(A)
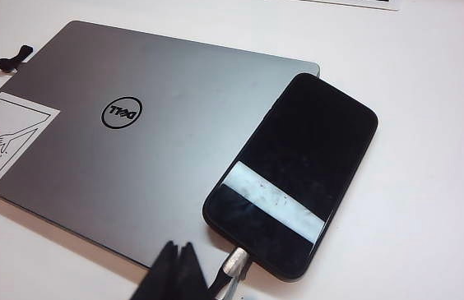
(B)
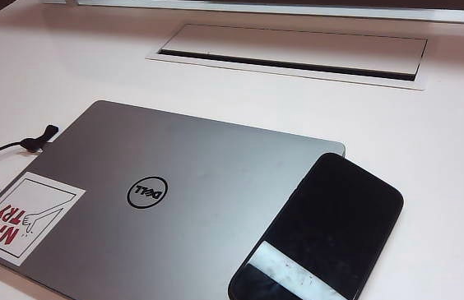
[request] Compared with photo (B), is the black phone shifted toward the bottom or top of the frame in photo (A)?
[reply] top
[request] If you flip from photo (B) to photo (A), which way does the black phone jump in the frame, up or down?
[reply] up
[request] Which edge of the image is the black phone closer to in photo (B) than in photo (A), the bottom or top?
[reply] bottom
